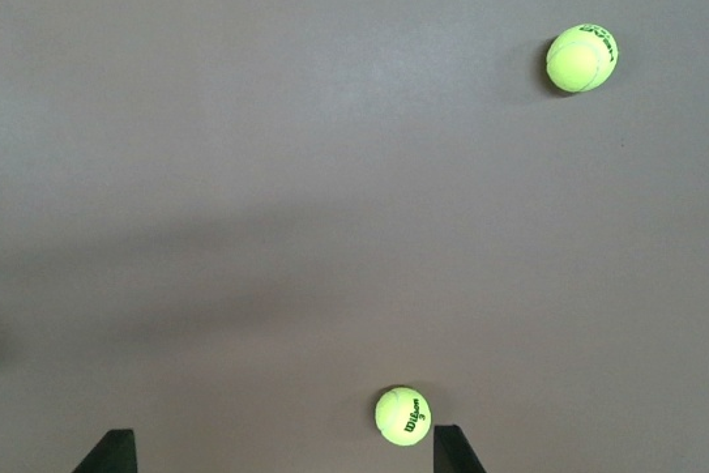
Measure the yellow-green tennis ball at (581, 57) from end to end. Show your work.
Real span ≈ 6.6 cm
Endpoints: (559, 35), (605, 80)
Span in the image = √((605 − 559)² + (80 − 35)²) = 64 px
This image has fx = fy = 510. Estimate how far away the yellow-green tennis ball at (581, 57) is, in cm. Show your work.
Distance = focal length × real span / span in the image = 510 × 6.6 / 64 = 52.6 cm
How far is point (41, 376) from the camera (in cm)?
66.4
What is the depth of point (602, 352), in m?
0.644
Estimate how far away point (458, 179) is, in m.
0.596
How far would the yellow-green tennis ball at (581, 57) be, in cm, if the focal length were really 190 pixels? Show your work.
Distance = focal length × real span / span in the image = 190 × 6.6 / 64 = 19.6 cm
